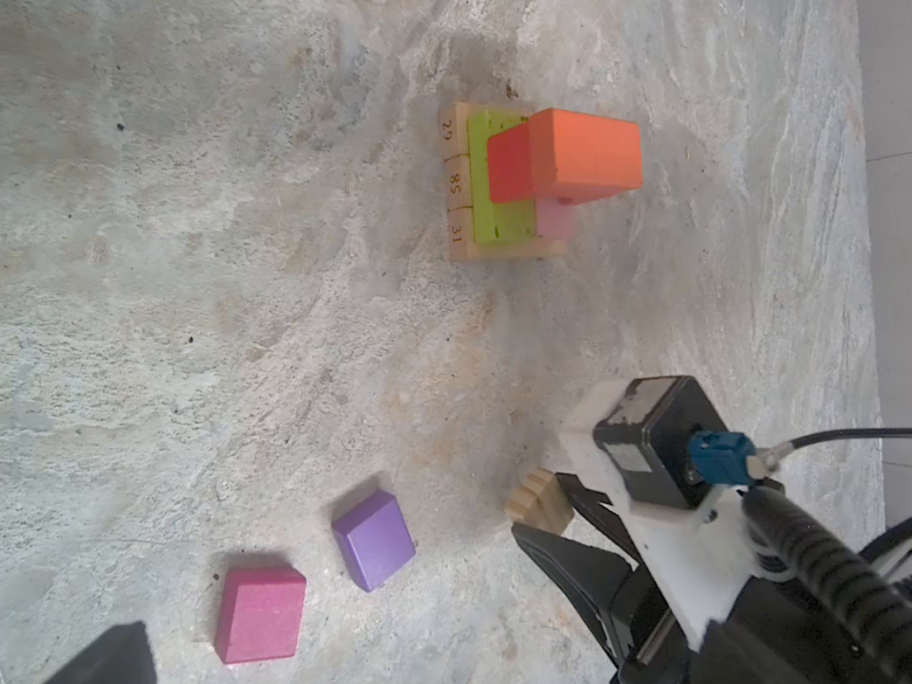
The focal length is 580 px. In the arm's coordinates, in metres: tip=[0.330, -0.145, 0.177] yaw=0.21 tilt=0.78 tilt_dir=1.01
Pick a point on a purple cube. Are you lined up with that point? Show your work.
Purple cube: pixel (376, 542)
Going straight down, the gripper lands at: (173, 481)
Error right in the picture ~ 0.085 m
Error up in the picture ~ -0.033 m
Picture right, in the arm's axes = (cos(yaw), sin(yaw)) = (cos(0.21), sin(0.21)) = (0.978, 0.208)
Picture up, in the arm's axes = (-sin(yaw), cos(yaw)) = (-0.208, 0.978)
Move = error right * picture right + error up * picture up = 0.085 * (0.978, 0.208) + (-0.033) * (-0.208, 0.978) = (0.090, -0.015) m
Goal = tip + move = (0.330, -0.145) + (0.090, -0.015) = (0.420, -0.160) m
Length of the move = sqrt(0.090**2 + (-0.015)**2) = 0.091 m
Lined up (within 0.02 m)? 0.091 >= 0.02, so no
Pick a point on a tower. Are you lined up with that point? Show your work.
Tower: pixel (541, 182)
Going straight down, the gripper lands at: (173, 481)
Error right in the picture ~ 0.140 m
Error up in the picture ~ 0.119 m
Picture right, in the arm's axes = (cos(yaw), sin(yaw)) = (cos(0.21), sin(0.21)) = (0.978, 0.208)
Picture up, in the arm's axes = (-sin(yaw), cos(yaw)) = (-0.208, 0.978)
Move = error right * picture right + error up * picture up = 0.140 * (0.978, 0.208) + 0.119 * (-0.208, 0.978) = (0.112, 0.146) m
Goal = tip + move = (0.330, -0.145) + (0.112, 0.146) = (0.442, 0.001) m
Length of the move = sqrt(0.112**2 + 0.146**2) = 0.184 m
Lined up (within 0.02 m)? 0.184 >= 0.02, so no
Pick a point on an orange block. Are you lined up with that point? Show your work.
Orange block: pixel (587, 149)
Going straight down, the gripper lands at: (173, 481)
Error right in the picture ~ 0.158 m
Error up in the picture ~ 0.134 m
Picture right, in the arm's axes = (cos(yaw), sin(yaw)) = (cos(0.21), sin(0.21)) = (0.978, 0.208)
Picture up, in the arm's axes = (-sin(yaw), cos(yaw)) = (-0.208, 0.978)
Move = error right * picture right + error up * picture up = 0.158 * (0.978, 0.208) + 0.134 * (-0.208, 0.978) = (0.127, 0.164) m
Goal = tip + move = (0.330, -0.145) + (0.127, 0.164) = (0.457, 0.019) m
Length of the move = sqrt(0.127**2 + 0.164**2) = 0.207 m
Lined up (within 0.02 m)? 0.207 >= 0.02, so no
